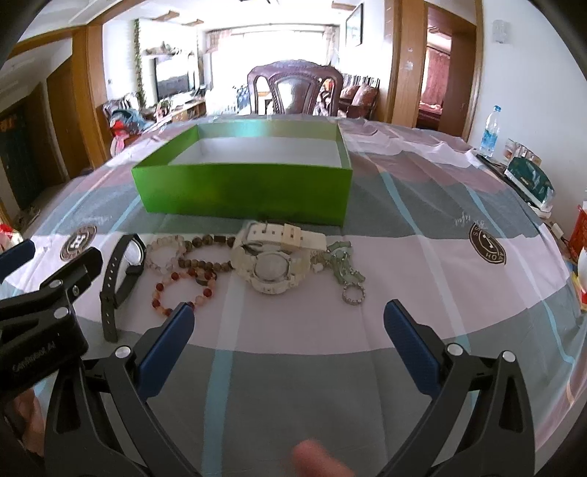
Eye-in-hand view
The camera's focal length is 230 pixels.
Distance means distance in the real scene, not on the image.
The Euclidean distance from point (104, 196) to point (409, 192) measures 55.8 cm.
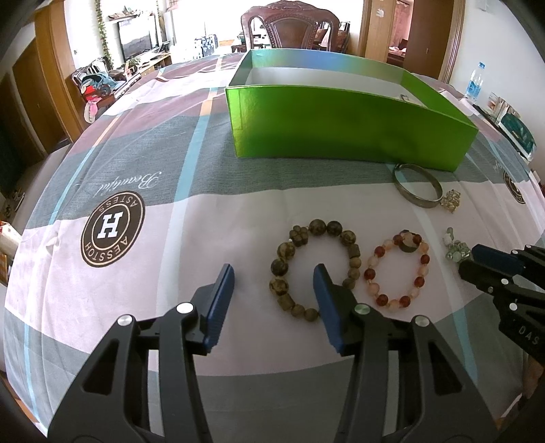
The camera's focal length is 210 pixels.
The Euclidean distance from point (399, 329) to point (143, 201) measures 20.6 cm.
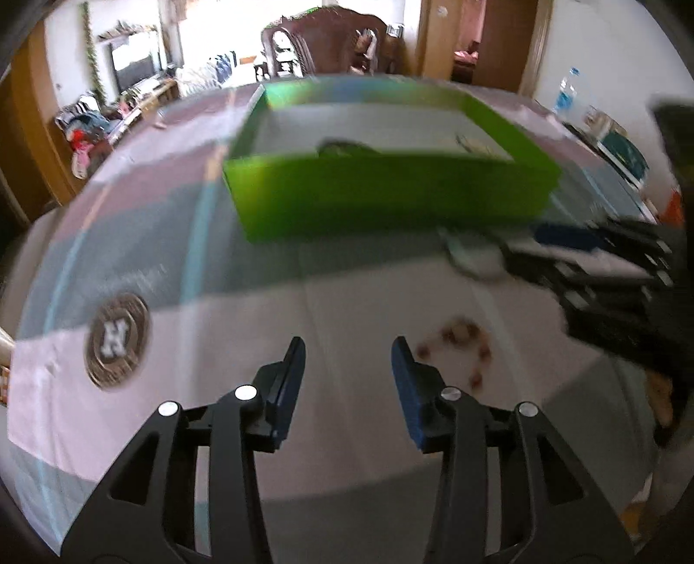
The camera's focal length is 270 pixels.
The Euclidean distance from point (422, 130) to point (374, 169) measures 22.3 cm.
